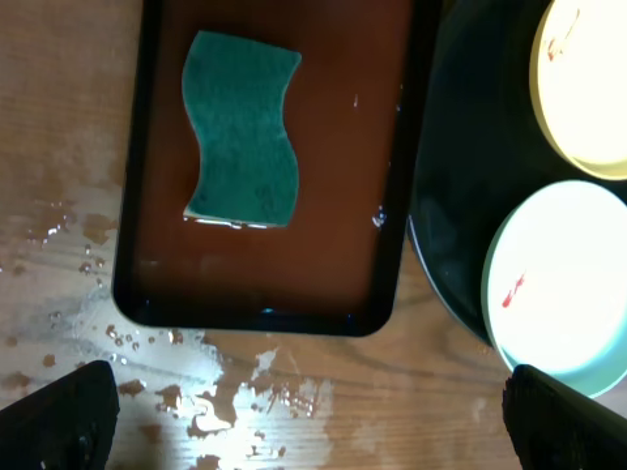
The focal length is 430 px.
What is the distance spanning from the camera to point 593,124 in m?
0.376

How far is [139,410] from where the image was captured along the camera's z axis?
12.13 inches

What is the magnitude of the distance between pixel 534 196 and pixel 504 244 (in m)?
0.046

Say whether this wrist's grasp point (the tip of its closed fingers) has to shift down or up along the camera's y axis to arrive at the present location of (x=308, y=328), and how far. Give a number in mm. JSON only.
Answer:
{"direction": "down", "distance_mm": 36}

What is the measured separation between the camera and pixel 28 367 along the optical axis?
0.284 m

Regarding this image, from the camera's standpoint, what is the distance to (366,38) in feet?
1.022

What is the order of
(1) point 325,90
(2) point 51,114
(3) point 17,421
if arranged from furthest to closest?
(1) point 325,90, (2) point 51,114, (3) point 17,421

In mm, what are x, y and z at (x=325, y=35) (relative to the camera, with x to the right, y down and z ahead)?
(9, -143, 304)

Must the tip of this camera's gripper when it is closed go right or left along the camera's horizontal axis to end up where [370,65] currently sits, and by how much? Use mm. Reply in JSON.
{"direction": "right", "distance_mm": 43}

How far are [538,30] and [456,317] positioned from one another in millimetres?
243

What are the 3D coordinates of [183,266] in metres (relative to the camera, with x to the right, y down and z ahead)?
(-0.091, 0.022, 0.297)

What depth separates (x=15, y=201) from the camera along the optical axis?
26.9 cm

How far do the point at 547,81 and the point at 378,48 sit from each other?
0.155m

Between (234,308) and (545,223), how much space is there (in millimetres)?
272

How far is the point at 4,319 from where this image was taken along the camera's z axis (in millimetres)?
276

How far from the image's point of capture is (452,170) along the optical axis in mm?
348

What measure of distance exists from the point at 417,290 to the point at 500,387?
5.32 inches

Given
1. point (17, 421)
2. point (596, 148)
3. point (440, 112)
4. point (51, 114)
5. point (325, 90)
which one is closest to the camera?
point (17, 421)

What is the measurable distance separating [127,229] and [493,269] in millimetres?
273

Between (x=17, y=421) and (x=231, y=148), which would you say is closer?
(x=17, y=421)

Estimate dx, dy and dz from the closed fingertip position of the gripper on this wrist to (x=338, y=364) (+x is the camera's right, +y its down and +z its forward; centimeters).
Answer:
(2.2, 7.2, 25.1)

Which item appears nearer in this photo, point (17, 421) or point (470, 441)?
point (17, 421)

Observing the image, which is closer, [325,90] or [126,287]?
[126,287]

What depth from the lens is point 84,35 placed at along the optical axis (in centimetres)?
26.8

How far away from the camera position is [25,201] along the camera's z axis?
27.1 centimetres

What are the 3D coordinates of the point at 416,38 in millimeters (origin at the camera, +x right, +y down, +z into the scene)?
(77, -147, 317)

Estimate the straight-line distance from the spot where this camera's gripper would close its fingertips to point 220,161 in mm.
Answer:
205
